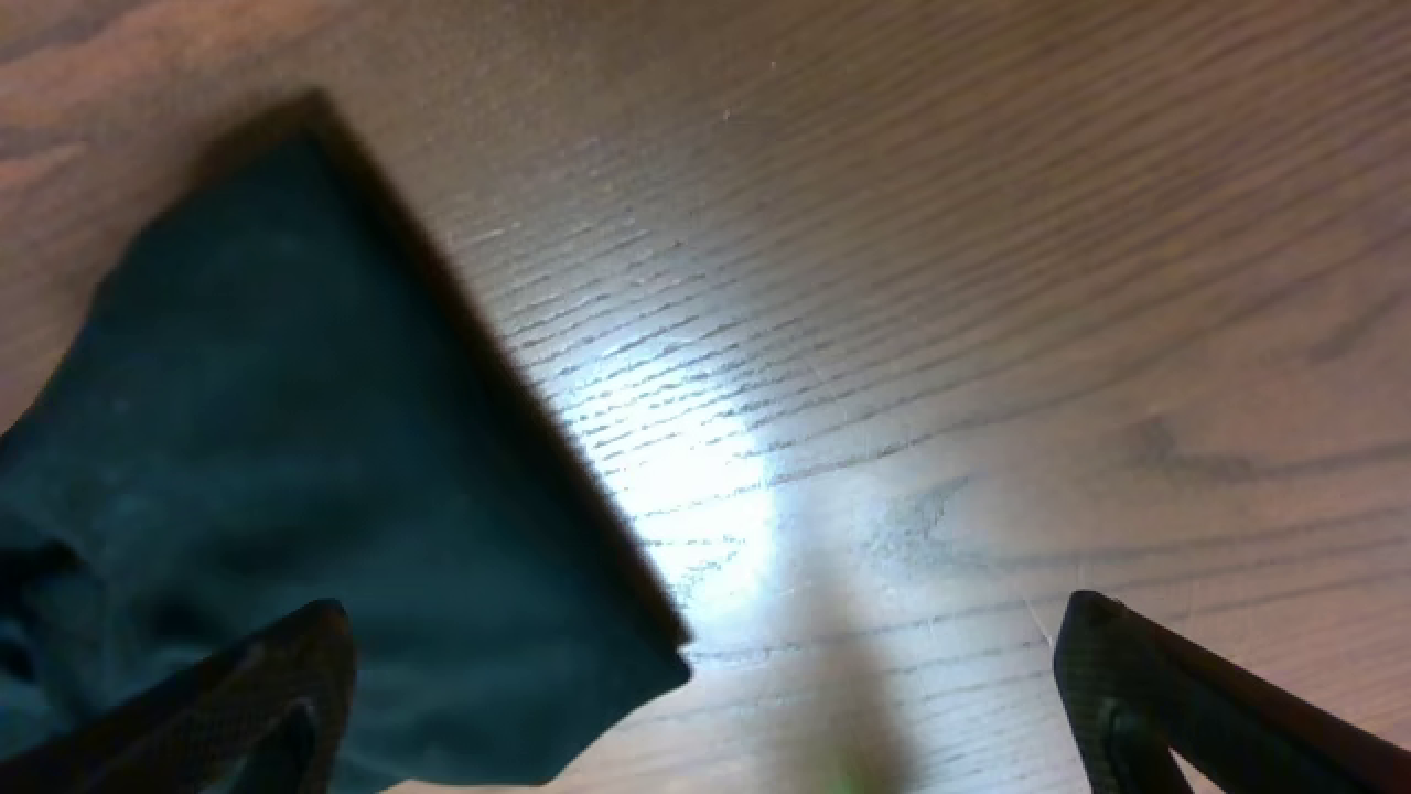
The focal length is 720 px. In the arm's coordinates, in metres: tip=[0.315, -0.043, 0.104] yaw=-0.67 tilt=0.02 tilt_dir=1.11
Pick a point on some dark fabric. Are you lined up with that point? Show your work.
Dark fabric: at (267, 453)
Spot straight below the gripper: (703, 352)
Offset right in the image ≈ -0.131 m
Offset up in the image ≈ -0.031 m
Image right, in the arm's axes = (cos(yaw), sin(yaw)) = (cos(-0.67), sin(-0.67)) = (0.784, -0.621)
Image up, in the arm's axes = (-sin(yaw), cos(yaw)) = (0.621, 0.784)
Move = offset right × image right + offset up × image up = -0.131 × (0.784, -0.621) + (-0.031) × (0.621, 0.784) = (-0.122, 0.057) m
Goal = tip + move = (0.315, -0.043) + (-0.122, 0.057) = (0.193, 0.014) m
Distance to move = √((-0.122)² + 0.057²) = 0.135 m
Lined up (within 0.02 m)? 0.135 ≥ 0.02, so no
